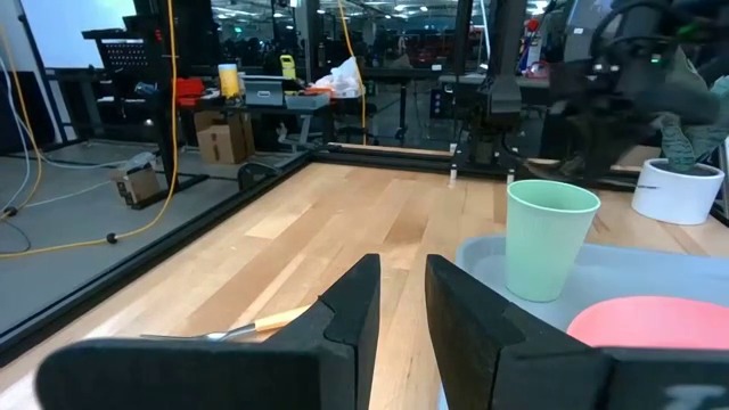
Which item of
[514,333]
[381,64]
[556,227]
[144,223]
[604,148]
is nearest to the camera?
[514,333]

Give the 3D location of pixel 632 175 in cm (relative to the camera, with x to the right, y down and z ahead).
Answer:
(50.7, -6.3, 69.9)

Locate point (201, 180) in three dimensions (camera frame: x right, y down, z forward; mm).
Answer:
(-1505, -253, 3315)

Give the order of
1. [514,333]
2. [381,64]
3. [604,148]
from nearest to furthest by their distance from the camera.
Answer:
[514,333]
[604,148]
[381,64]

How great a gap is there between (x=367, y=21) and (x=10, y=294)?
3.212m

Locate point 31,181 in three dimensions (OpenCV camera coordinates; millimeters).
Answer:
(-3052, -244, 3308)

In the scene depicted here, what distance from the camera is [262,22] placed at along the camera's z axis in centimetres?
348.2

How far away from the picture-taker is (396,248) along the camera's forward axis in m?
0.486

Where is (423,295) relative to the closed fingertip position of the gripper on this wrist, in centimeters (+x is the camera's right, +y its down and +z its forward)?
(4.9, 7.4, 28.7)

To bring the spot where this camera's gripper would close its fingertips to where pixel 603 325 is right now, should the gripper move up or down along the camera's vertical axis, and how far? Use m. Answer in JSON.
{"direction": "down", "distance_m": 0.087}

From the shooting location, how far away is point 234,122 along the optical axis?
3.427 m

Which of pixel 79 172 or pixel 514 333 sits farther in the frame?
pixel 79 172

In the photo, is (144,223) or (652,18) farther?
(144,223)

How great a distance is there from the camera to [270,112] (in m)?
2.105

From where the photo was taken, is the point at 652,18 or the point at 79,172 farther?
the point at 79,172

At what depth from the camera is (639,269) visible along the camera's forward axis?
0.429m

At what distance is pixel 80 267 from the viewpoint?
2.060 meters

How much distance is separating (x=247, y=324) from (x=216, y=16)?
12.815ft

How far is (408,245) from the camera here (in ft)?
1.626

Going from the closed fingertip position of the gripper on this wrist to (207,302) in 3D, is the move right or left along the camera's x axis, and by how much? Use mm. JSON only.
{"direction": "left", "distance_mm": 176}

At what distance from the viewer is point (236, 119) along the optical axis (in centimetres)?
345.4

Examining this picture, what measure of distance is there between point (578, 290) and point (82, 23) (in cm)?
456.5

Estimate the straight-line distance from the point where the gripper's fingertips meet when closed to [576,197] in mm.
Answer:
331

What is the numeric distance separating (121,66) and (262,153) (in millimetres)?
1531

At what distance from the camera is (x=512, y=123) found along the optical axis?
0.680 m

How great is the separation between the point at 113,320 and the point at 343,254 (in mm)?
251

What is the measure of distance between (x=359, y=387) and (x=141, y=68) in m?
2.645
